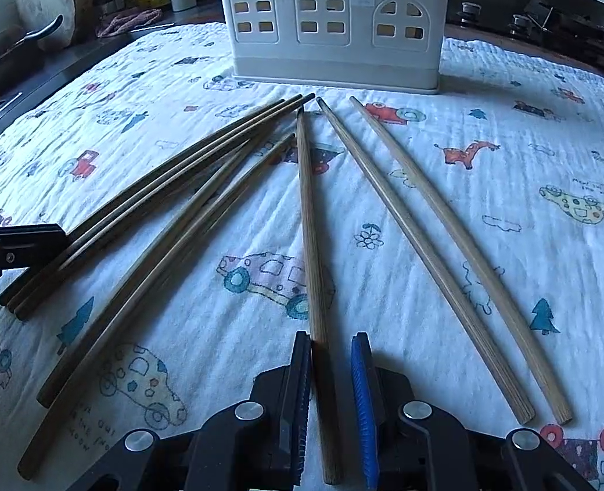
* **larger camera distance the stove at <549, 28> or the point at <50, 53>:** the point at <50, 53>
* **the white slotted utensil holder at <327, 10> distance to camera:** 236 mm
* **direct distance the point at <402, 293>–the white slotted utensil holder at <327, 10>:** 225 mm
* **farther object (the point at <78, 241> | the point at <189, 78>):** the point at <189, 78>
* **camera depth of the point at <402, 293>:** 142 mm
* **shallower of the point at <320, 226> and the point at <236, 125>:** the point at <320, 226>
* **the point at <383, 379> distance to camera:** 93 mm
* **spatial distance the stove at <549, 28> to the point at <236, 125>:** 767 mm
